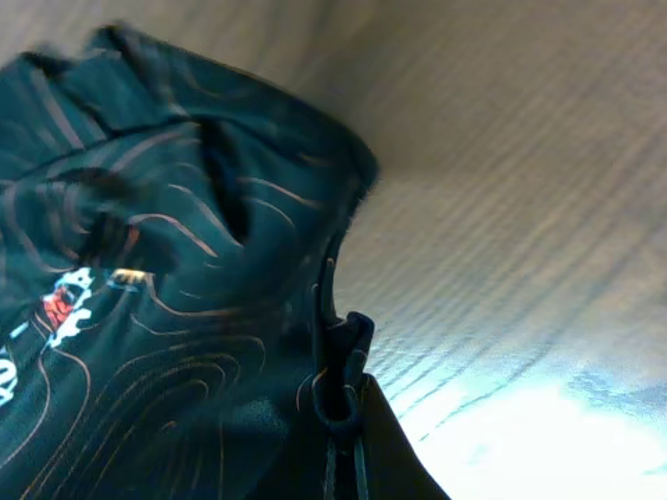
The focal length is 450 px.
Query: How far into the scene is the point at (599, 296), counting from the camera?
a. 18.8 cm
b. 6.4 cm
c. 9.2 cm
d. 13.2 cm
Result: a. 18.8 cm
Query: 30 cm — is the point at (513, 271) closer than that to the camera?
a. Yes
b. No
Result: a. Yes
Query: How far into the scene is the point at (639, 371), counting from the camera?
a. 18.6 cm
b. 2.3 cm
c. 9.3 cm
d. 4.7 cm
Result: a. 18.6 cm
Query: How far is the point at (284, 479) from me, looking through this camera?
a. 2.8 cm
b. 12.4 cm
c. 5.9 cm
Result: c. 5.9 cm
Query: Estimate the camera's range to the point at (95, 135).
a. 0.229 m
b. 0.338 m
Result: a. 0.229 m
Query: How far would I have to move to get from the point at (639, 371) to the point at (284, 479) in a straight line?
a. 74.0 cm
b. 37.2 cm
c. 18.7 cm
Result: c. 18.7 cm
